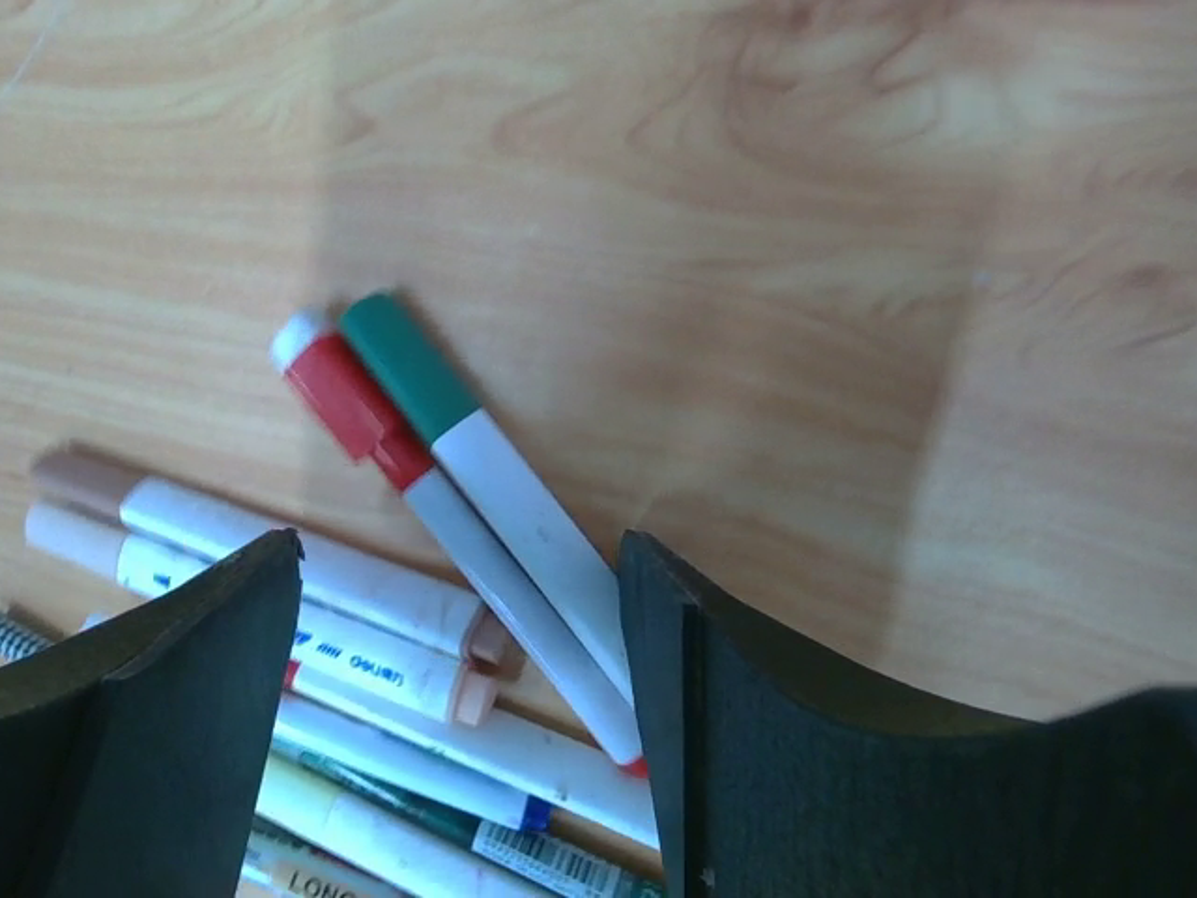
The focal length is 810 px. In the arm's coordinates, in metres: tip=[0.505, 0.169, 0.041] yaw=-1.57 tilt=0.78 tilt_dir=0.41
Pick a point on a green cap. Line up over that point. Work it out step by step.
Green cap: pixel (412, 369)
Spot straight below the gripper: (467, 543)
Error right in the image ≈ -0.012 m
Error up in the image ≈ 0.033 m
Image right, in the arm's axes = (cos(yaw), sin(yaw)) = (cos(-1.57), sin(-1.57)) = (0.001, -1.000)
Image up, in the arm's axes = (-sin(yaw), cos(yaw)) = (1.000, 0.001)
Move = error right · image right + error up · image up = -0.012 · (0.001, -1.000) + 0.033 · (1.000, 0.001) = (0.033, 0.012) m
New position = tip + move = (0.505, 0.169) + (0.033, 0.012) = (0.538, 0.181) m
Length of the move = √(0.033² + 0.012²) = 0.035 m
Already lined up (within 0.02 m)? 0.035 ≥ 0.02, so no
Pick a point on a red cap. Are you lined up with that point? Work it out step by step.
Red cap: pixel (313, 356)
Spot straight below the gripper: (467, 543)
Error right in the image ≈ -0.033 m
Error up in the image ≈ 0.035 m
Image right, in the arm's axes = (cos(yaw), sin(yaw)) = (cos(-1.57), sin(-1.57)) = (0.001, -1.000)
Image up, in the arm's axes = (-sin(yaw), cos(yaw)) = (1.000, 0.001)
Move = error right · image right + error up · image up = -0.033 · (0.001, -1.000) + 0.035 · (1.000, 0.001) = (0.035, 0.033) m
New position = tip + move = (0.505, 0.169) + (0.035, 0.033) = (0.540, 0.202) m
Length of the move = √(0.035² + 0.033²) = 0.048 m
Lined up (within 0.02 m)? 0.048 ≥ 0.02, so no
